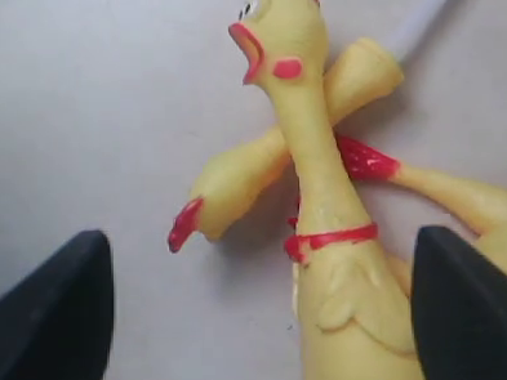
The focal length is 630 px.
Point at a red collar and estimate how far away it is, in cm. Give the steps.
Position in the image: (297, 244)
Endpoints: (286, 251), (377, 237)
Size in pixels = sqrt((377 - 286)**2 + (251 - 237)**2) = 92 px
Physical size ~ 4.9 cm
Distance = focal length * physical size / size in pixels = 630 * 4.9 / 92 = 33.6 cm
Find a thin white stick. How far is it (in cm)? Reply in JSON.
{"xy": [403, 41], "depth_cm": 40.6}
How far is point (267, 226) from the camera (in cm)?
39.2
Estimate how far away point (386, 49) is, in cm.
40.7
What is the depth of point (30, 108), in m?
0.428
